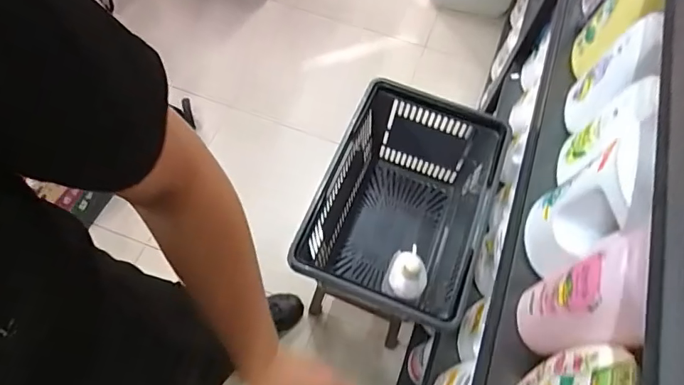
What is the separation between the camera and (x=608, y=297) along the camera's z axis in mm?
408

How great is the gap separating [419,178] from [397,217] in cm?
13.0

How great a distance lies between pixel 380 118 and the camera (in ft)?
3.64

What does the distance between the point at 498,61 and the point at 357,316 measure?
1.03 m

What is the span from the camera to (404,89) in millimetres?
1024

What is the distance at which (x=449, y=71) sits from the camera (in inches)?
82.28

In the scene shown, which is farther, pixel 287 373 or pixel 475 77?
pixel 475 77

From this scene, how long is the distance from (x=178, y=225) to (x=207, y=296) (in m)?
0.10

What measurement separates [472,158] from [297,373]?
729 millimetres

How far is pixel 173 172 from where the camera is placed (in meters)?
0.37

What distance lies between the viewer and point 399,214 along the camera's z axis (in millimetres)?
1148

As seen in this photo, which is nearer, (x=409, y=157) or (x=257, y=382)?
(x=257, y=382)

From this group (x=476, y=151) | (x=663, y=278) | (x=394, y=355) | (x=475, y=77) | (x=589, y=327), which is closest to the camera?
(x=663, y=278)

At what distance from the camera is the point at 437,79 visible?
2.12 metres

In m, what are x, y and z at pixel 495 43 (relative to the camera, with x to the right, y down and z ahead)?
(0.682, -0.663, 2.037)

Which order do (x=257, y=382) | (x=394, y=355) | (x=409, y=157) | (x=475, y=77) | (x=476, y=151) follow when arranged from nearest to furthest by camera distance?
(x=257, y=382)
(x=476, y=151)
(x=409, y=157)
(x=394, y=355)
(x=475, y=77)

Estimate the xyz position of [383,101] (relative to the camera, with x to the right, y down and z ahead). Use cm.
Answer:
(9.7, -21.1, 106.5)

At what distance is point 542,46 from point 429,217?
0.50 m

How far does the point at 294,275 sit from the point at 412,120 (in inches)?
25.34

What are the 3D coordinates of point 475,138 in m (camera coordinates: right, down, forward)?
(0.302, -0.121, 1.035)

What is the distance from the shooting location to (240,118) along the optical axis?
1.80m

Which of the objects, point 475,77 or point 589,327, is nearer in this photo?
point 589,327

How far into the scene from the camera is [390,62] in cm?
216.8
